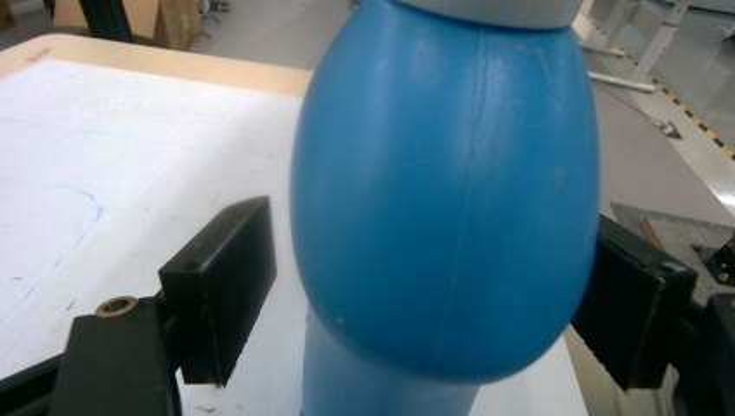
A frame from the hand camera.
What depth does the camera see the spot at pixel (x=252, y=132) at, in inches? 13.5 inches
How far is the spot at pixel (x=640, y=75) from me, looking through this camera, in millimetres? 2220 millimetres
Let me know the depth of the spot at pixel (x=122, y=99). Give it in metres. 0.363 metres
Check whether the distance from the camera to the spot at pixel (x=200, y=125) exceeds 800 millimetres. no
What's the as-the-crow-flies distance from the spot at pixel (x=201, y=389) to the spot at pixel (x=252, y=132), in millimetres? 229 millimetres
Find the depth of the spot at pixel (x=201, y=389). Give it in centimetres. 17.5 centimetres
